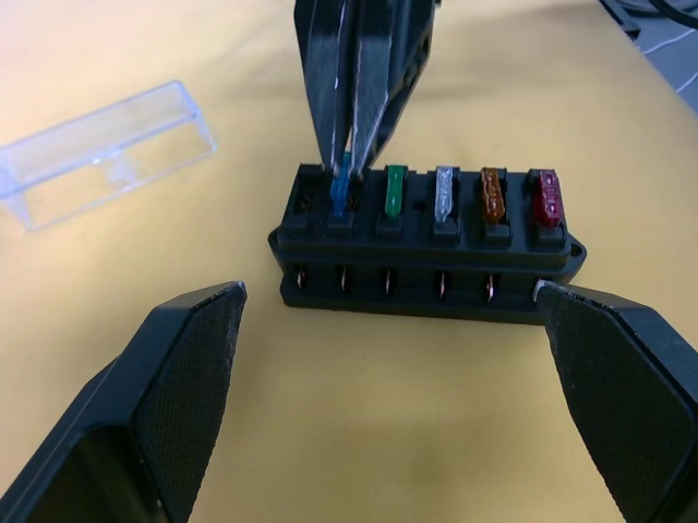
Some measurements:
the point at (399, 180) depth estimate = 14.2 cm.
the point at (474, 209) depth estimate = 14.2 cm.
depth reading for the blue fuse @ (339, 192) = 13.8 cm.
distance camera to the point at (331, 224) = 13.4 cm.
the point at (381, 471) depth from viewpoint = 12.0 cm.
